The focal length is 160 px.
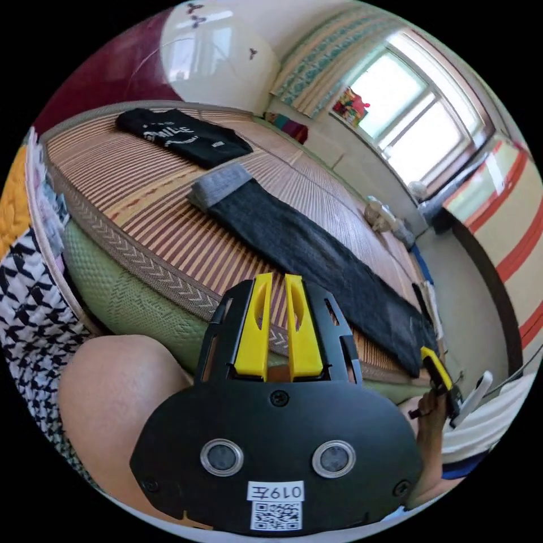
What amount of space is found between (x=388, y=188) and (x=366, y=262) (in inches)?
90.90

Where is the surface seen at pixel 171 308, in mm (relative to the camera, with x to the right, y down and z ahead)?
(-160, 53, 212)

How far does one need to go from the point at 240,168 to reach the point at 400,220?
9.508 feet

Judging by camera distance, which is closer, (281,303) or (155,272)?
(155,272)

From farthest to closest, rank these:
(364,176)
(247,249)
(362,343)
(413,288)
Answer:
1. (364,176)
2. (413,288)
3. (362,343)
4. (247,249)

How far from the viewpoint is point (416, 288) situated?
3.672 ft

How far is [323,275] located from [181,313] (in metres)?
0.348

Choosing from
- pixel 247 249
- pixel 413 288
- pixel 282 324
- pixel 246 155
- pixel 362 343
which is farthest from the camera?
pixel 413 288

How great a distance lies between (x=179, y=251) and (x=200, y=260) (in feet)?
0.135

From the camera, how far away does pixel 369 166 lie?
181.9cm

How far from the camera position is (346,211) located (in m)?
0.929

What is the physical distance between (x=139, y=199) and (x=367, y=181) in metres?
2.785

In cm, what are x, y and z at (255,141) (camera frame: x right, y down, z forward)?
(-13.2, -91.6, 86.8)

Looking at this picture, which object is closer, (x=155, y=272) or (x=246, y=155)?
(x=155, y=272)

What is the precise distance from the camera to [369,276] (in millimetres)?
580

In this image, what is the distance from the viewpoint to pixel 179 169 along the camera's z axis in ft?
1.132

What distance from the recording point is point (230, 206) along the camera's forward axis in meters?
0.336

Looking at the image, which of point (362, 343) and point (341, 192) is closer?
point (362, 343)

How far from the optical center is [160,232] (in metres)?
0.242

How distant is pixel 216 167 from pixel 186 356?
545mm

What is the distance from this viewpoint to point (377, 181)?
193.7cm

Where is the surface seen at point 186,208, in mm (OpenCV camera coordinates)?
(-193, -143, 298)

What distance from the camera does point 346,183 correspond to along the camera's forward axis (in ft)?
6.321
